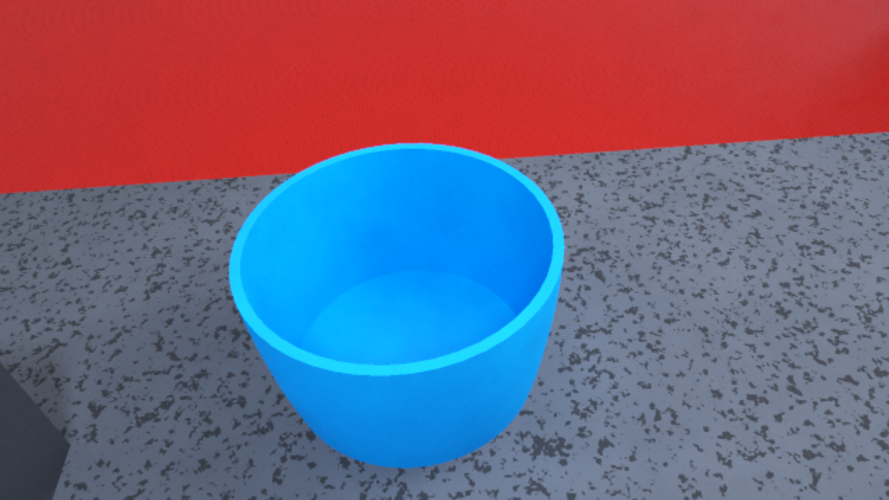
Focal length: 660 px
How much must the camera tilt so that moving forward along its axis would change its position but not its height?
~44°

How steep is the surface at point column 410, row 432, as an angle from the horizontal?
~84°

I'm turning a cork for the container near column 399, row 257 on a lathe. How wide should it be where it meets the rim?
~0.128 m

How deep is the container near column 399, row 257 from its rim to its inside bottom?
~0.076 m

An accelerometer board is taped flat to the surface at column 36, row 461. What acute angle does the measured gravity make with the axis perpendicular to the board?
~90°

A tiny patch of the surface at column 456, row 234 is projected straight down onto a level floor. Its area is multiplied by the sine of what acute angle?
~7°

